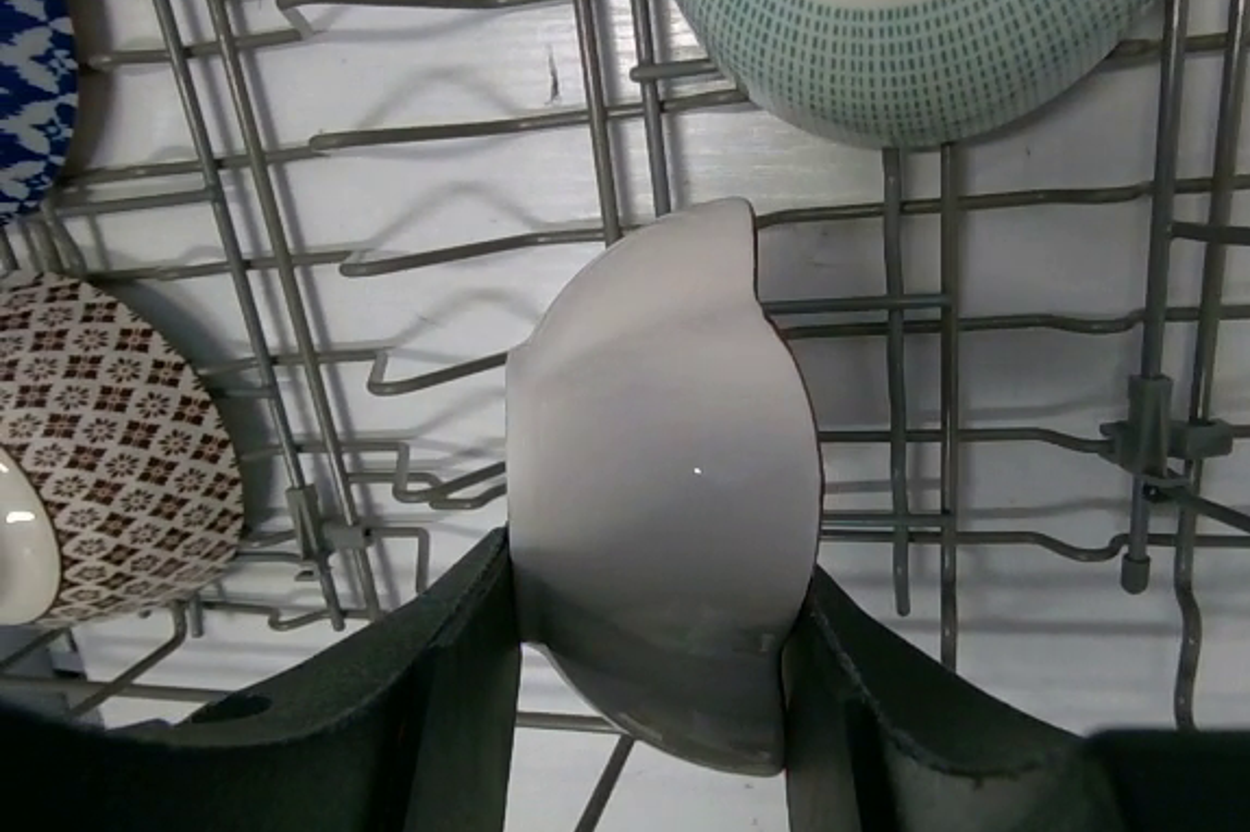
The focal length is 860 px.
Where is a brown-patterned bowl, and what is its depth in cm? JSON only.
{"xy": [114, 434], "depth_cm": 23.6}
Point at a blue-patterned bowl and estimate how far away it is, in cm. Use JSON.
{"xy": [911, 38], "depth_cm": 14.7}
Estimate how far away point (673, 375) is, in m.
0.119
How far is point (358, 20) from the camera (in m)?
0.221
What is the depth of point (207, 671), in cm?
32.3
